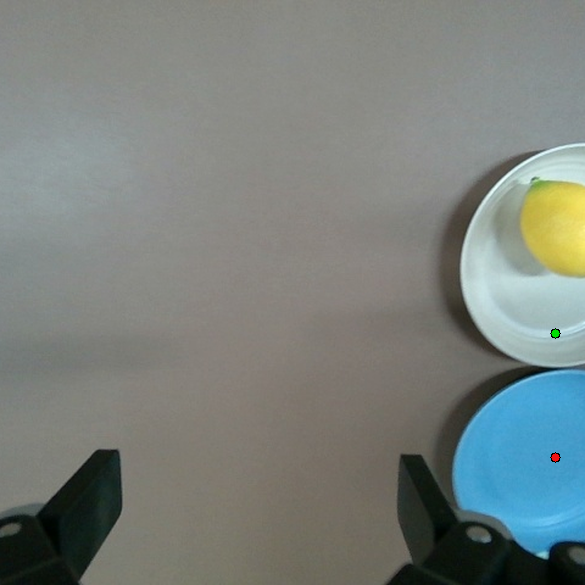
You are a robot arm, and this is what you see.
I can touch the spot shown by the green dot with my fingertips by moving 9.6 in right, 0.4 in up and 9.9 in forward.
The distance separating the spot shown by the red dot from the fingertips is 15.3 in.
